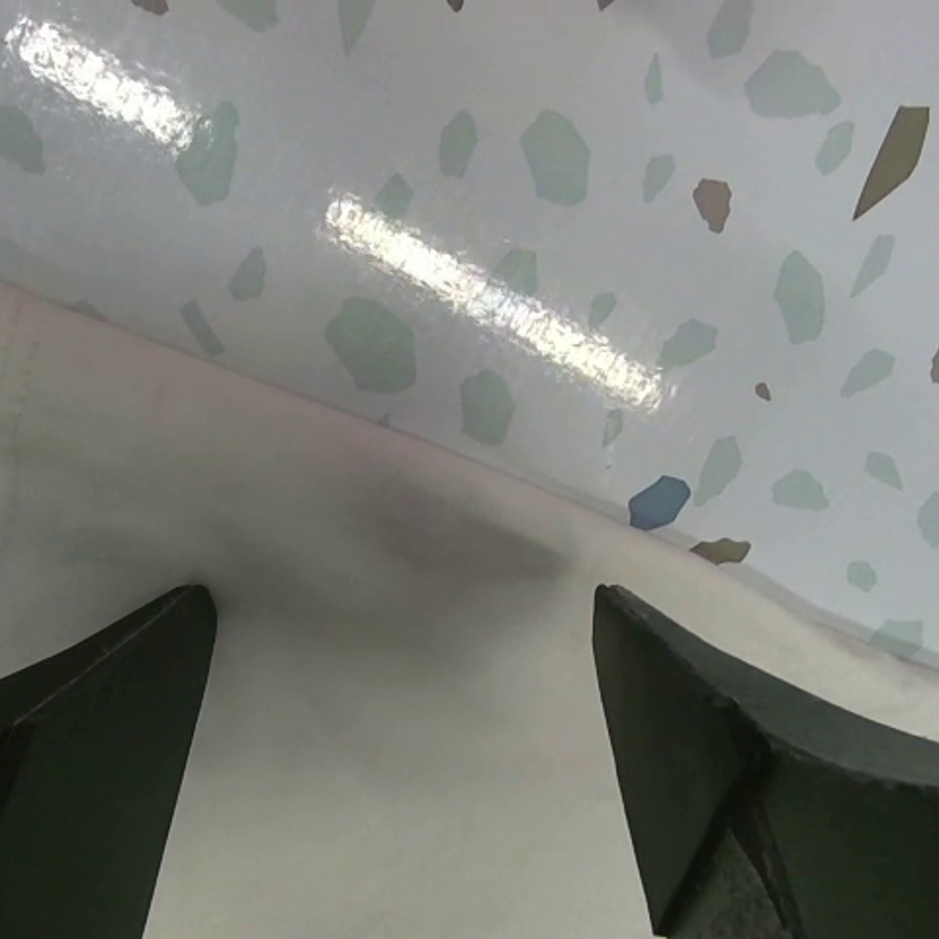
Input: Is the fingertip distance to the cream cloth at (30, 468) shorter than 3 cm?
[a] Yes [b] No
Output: [b]
